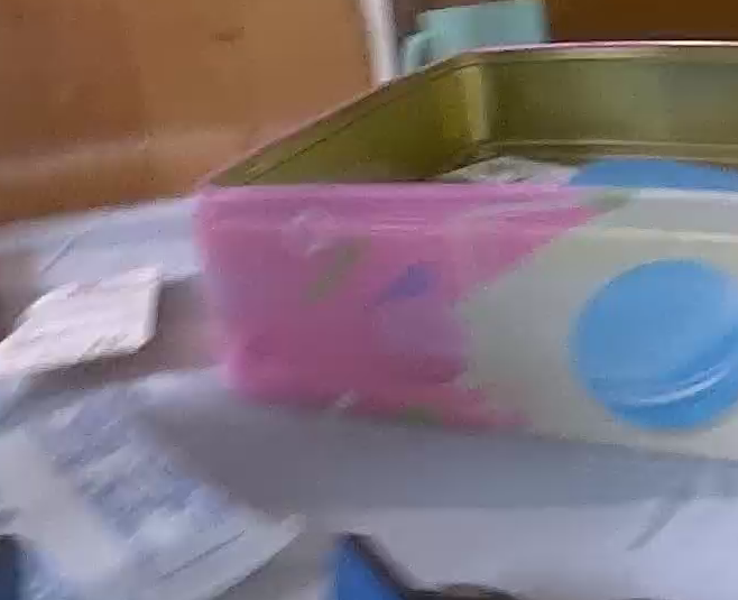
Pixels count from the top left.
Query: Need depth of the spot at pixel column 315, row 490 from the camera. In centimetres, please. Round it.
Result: 24 centimetres
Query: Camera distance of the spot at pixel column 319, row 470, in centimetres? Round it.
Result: 24 centimetres
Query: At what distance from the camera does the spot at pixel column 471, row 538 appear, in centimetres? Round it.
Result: 20 centimetres
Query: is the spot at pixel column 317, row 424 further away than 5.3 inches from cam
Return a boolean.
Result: True
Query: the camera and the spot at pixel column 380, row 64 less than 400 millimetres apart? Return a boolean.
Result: False
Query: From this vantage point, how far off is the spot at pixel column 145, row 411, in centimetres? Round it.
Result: 30 centimetres
